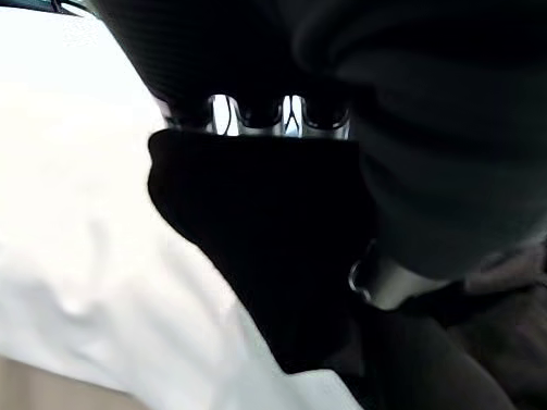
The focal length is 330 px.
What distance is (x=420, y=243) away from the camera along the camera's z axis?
0.246 feet

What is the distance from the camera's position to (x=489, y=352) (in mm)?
176

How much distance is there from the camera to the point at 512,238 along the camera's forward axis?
0.066m

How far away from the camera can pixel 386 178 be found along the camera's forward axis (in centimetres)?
6.8

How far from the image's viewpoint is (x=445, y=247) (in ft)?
0.239

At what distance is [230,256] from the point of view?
0.102m

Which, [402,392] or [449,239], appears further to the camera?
[402,392]

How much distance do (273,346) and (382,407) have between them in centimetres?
6.1

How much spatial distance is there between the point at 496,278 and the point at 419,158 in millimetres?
192

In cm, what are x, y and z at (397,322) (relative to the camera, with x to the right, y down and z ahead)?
(5.3, 5.0, 13.7)

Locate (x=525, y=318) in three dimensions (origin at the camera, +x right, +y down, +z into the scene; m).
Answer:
(0.151, 0.068, 0.192)

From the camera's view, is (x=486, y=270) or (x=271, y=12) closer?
(x=271, y=12)

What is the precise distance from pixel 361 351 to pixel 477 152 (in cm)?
9.7

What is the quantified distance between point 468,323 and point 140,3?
0.713 feet

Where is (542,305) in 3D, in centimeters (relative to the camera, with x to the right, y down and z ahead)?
(17.2, 6.4, 20.6)

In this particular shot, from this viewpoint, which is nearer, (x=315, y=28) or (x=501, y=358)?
(x=315, y=28)

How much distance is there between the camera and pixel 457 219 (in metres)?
0.065

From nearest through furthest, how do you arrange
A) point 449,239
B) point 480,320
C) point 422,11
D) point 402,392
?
point 422,11
point 449,239
point 402,392
point 480,320

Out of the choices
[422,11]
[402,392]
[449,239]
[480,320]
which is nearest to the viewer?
[422,11]

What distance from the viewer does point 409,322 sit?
139mm

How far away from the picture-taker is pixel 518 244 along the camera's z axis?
69 millimetres

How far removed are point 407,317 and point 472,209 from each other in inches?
3.68
